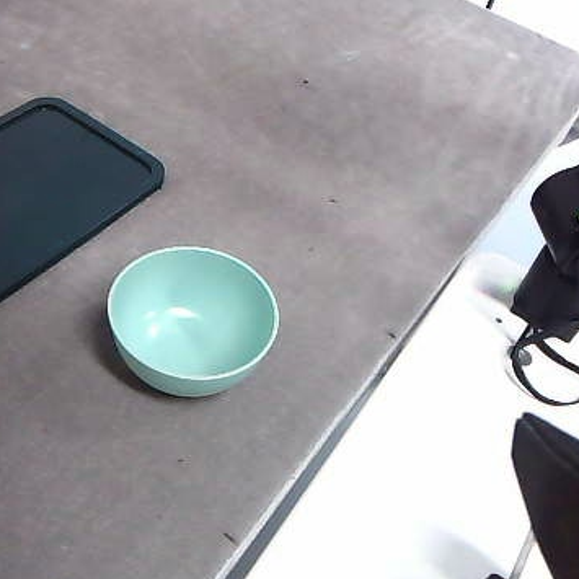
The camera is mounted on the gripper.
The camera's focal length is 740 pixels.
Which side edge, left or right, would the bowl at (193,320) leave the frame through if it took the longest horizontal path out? Right.
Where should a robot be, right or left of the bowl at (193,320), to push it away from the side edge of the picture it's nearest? Left.
